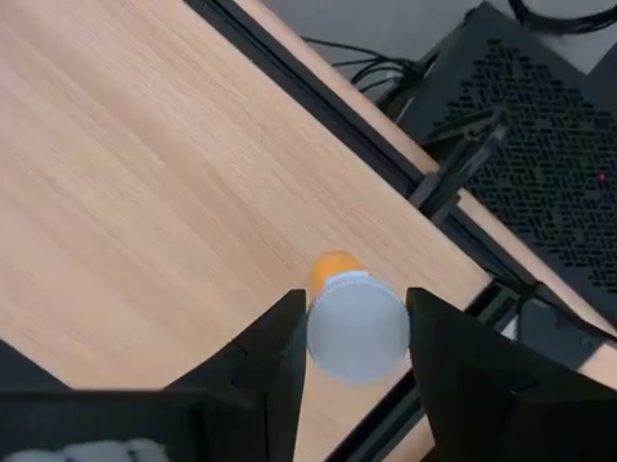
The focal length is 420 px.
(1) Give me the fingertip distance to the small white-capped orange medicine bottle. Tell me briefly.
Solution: About 8 mm straight-line.
